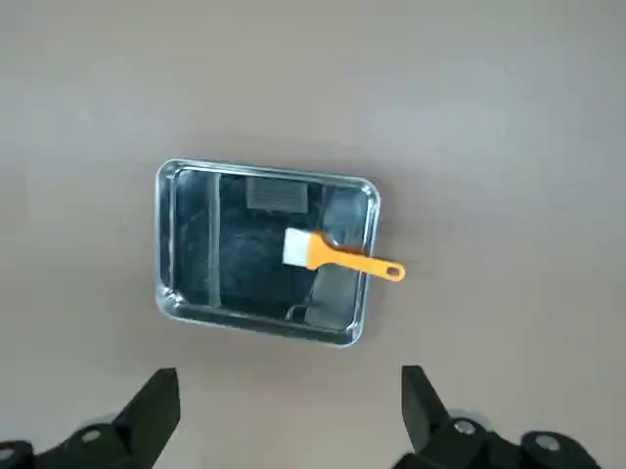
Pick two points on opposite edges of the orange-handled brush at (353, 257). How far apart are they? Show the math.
True size ≈ 14.3 cm
Opposite edges: (284, 245), (402, 266)
Size in pixels = sqrt((402 - 284)^2 + (266 - 245)^2) = 120 px
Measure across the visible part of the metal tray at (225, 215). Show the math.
True size ≈ 20.3 cm
Opposite edges: (251, 329), (271, 168)
Size in pixels = sqrt((271 - 251)^2 + (329 - 168)^2) = 162 px
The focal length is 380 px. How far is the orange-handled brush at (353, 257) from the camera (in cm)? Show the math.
Depth = focal length * true size / size in pixels = 380 * 14.3 / 120 = 45.3 cm
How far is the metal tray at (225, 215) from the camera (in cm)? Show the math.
Depth = focal length * true size / size in pixels = 380 * 20.3 / 162 = 47.6 cm
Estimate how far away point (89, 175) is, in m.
0.484
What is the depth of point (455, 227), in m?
0.427
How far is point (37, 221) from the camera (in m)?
0.511
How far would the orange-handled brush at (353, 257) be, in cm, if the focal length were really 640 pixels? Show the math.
Depth = focal length * true size / size in pixels = 640 * 14.3 / 120 = 76.3 cm
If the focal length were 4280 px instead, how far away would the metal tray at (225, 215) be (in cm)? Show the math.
Depth = focal length * true size / size in pixels = 4280 * 20.3 / 162 = 536.3 cm
